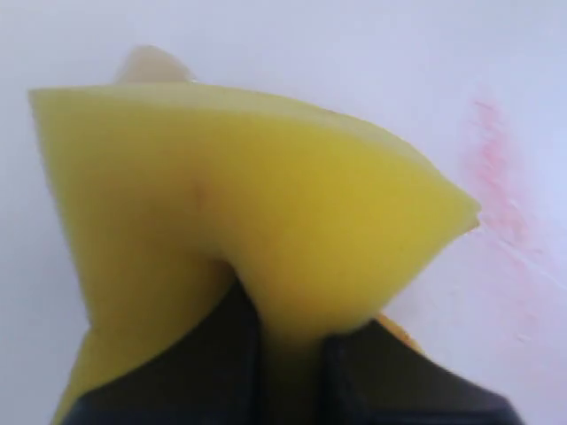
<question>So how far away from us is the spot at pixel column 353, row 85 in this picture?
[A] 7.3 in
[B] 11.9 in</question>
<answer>A</answer>
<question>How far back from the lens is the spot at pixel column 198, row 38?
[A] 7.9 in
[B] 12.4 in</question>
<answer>A</answer>
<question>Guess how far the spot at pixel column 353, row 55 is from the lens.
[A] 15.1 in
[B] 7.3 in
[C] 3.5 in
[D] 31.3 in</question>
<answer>B</answer>
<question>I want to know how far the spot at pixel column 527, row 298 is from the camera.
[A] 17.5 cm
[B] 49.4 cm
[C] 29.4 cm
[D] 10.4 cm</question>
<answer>A</answer>
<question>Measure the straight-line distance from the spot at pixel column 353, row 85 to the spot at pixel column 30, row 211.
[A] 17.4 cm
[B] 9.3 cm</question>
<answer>A</answer>
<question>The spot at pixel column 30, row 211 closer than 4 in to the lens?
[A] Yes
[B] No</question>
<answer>B</answer>
